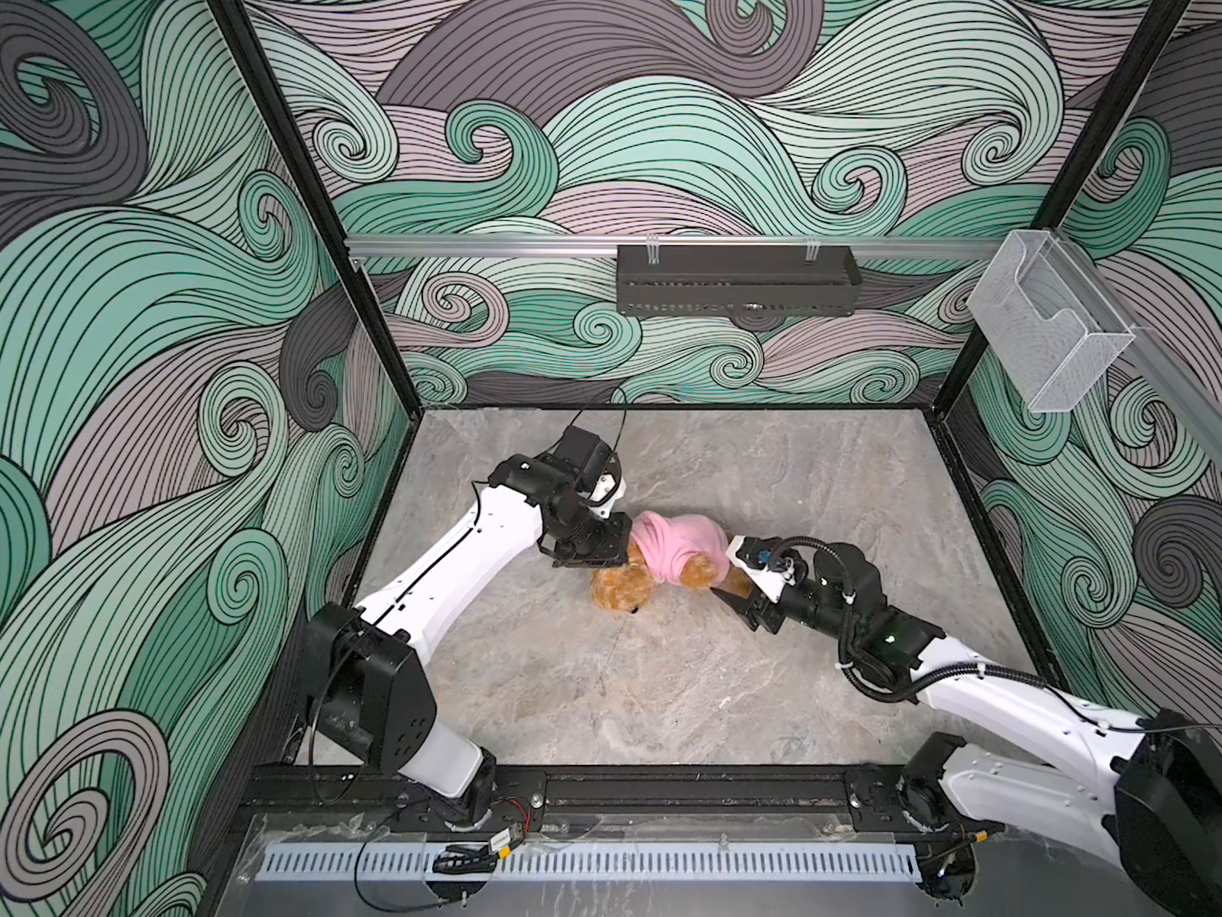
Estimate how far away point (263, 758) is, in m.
0.798
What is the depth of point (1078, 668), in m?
0.886
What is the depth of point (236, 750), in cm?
74.7
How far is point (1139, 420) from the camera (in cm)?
77.5
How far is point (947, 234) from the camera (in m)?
0.969
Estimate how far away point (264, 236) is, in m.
0.805
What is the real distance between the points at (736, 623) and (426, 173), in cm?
88.3
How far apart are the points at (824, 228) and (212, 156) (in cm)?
89.7
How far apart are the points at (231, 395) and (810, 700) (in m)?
0.923
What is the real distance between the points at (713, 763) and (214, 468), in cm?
77.6
